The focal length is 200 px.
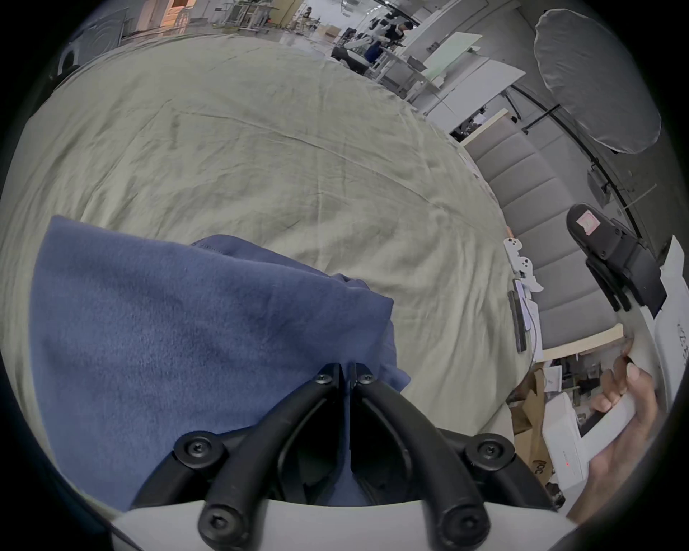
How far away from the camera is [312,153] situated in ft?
0.672

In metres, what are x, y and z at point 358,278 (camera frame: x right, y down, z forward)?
(0.012, 0.001, 0.176)

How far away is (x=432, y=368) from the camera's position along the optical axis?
188 millimetres

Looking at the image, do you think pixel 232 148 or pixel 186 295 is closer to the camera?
pixel 186 295

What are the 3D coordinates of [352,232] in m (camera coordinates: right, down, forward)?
(0.008, -0.042, 0.192)

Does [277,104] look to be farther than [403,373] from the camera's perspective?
Yes

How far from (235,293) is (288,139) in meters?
0.188

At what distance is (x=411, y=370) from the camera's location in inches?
6.80

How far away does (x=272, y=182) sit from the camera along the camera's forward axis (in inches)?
6.46

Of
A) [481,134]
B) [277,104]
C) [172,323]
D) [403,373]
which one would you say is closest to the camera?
[172,323]

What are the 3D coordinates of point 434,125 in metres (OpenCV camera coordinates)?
(0.429, -0.729, 0.746)

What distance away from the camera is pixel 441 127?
7.062 feet

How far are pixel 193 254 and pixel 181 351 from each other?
5.6cm

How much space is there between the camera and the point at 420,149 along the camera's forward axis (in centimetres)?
41.9

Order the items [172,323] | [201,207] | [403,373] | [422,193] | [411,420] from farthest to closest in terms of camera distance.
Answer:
[422,193] → [403,373] → [201,207] → [172,323] → [411,420]

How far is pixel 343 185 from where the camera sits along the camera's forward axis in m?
0.212

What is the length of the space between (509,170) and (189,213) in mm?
1139

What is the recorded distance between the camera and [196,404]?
0.080 m

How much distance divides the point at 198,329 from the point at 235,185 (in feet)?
0.383

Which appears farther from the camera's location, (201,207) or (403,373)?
(403,373)

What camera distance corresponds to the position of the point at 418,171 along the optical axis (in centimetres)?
34.7

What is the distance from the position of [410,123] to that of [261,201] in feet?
1.982

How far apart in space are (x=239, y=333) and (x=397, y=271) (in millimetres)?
159
